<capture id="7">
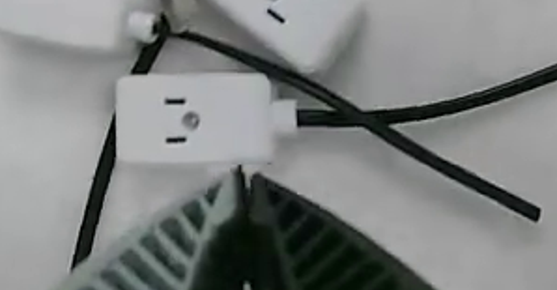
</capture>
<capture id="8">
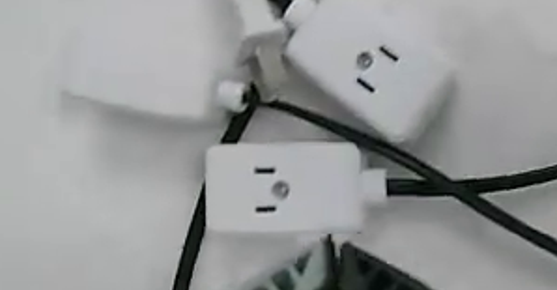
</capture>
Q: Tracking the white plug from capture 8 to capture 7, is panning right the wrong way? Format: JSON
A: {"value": "yes"}
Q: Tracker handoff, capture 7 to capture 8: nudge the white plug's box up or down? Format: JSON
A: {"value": "down"}
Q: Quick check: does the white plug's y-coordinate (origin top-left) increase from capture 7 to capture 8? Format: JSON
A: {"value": "yes"}
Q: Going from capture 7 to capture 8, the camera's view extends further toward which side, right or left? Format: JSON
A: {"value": "left"}
